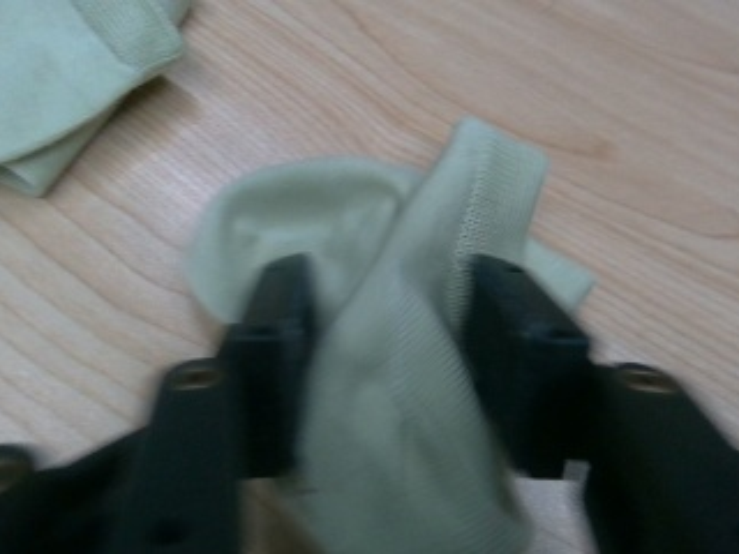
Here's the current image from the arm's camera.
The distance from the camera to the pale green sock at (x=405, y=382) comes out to 0.087 meters.
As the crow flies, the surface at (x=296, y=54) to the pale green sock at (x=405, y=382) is 0.108 meters.
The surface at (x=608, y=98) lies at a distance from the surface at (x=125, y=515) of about 0.168 meters.
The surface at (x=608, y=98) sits 0.159 meters from the camera.
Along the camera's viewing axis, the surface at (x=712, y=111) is 0.163 meters out.
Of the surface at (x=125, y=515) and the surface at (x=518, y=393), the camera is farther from the surface at (x=518, y=393).
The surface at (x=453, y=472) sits 0.084 meters from the camera.
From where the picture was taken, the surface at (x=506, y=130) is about 0.147 meters away.
